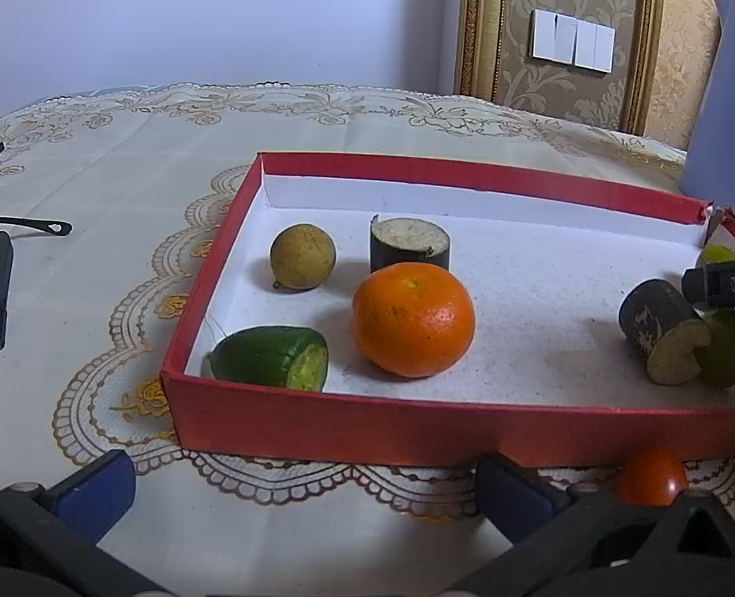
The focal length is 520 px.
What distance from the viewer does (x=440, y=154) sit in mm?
400

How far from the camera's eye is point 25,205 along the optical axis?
0.973 feet

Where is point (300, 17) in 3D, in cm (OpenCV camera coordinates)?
(-10.3, -48.5, 79.0)

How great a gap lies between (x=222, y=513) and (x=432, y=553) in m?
0.060

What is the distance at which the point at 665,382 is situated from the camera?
0.190 meters

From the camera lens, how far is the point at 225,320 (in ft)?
0.653

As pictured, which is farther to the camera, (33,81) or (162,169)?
(33,81)

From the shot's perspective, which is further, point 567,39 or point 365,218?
point 567,39

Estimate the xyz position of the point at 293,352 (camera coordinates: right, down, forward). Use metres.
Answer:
(-0.022, 0.016, 0.150)

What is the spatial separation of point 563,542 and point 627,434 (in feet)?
0.260

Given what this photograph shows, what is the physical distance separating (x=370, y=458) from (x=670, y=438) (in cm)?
9.8

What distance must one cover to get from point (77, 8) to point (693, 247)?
3.131ft

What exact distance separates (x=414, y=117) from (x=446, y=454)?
39.5 centimetres

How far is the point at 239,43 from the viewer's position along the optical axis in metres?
0.797

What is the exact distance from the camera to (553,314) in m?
0.226

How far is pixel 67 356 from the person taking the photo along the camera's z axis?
17.9 centimetres

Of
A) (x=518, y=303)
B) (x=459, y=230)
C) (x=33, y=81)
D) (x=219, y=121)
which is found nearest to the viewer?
(x=518, y=303)

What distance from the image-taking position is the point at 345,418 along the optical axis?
135 mm

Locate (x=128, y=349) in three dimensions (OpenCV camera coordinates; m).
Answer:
(-0.093, 0.019, 0.186)

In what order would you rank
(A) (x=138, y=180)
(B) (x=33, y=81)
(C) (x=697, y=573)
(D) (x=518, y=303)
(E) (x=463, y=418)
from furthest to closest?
1. (B) (x=33, y=81)
2. (A) (x=138, y=180)
3. (D) (x=518, y=303)
4. (E) (x=463, y=418)
5. (C) (x=697, y=573)

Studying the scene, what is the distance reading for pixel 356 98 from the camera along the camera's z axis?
0.548 meters

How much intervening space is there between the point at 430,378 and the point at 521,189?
15.7 centimetres

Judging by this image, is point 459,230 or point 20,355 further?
point 459,230
